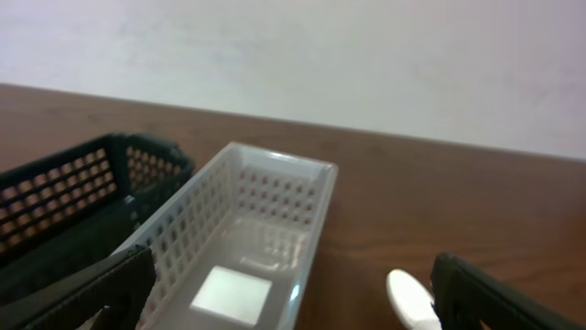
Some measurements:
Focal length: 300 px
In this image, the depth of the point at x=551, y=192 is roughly four hundred sixty-four millimetres.
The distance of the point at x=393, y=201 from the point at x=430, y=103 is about two hundred fifty-six millimetres.
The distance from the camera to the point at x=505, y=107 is five hundred forty-six millimetres.
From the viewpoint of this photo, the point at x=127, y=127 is five hundred thirty-one millimetres away.
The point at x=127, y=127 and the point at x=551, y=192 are seven hundred sixteen millimetres apart.
